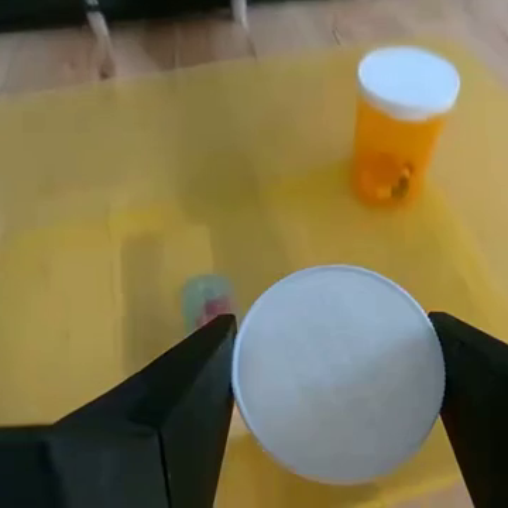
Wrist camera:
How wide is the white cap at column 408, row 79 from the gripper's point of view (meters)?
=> 0.042
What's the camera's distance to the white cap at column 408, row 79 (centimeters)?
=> 19.0
